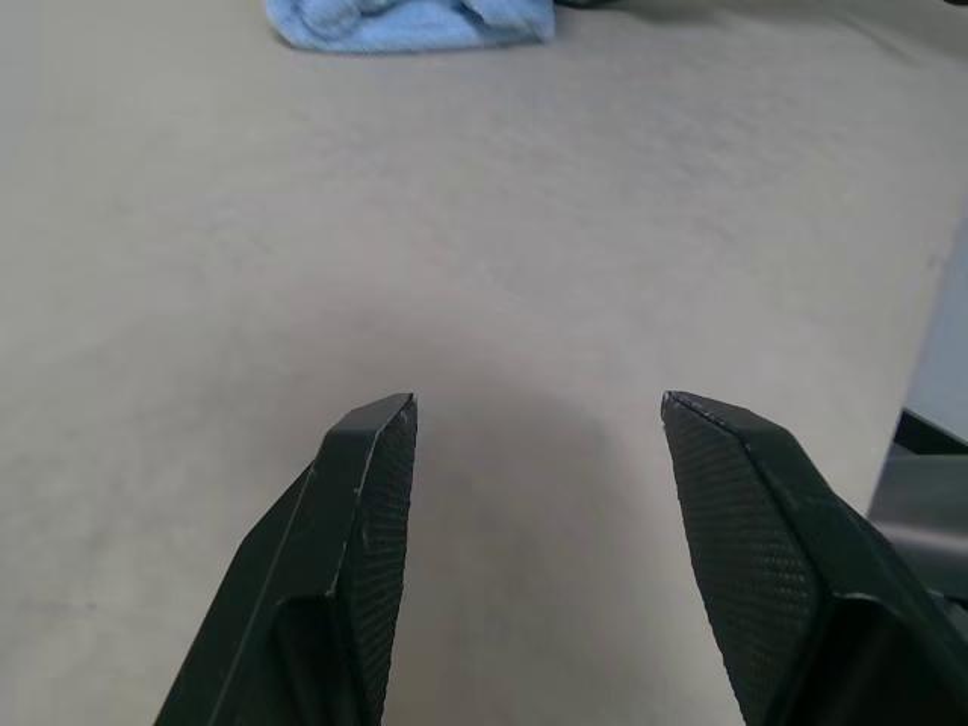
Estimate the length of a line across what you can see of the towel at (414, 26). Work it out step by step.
Actual span ≈ 12.0 cm
Endpoints: (274, 26), (554, 26)
Span in the image = 554 − 274 = 280 px
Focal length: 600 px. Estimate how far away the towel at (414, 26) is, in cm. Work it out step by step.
Distance = focal length × actual span ÷ span in the image = 600 × 12.0 ÷ 280 = 25.7 cm
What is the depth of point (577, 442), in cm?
14.9
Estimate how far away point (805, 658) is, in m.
0.060
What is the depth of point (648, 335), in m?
0.178
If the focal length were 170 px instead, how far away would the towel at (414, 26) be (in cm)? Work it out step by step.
Distance = focal length × actual span ÷ span in the image = 170 × 12.0 ÷ 280 = 7.3 cm
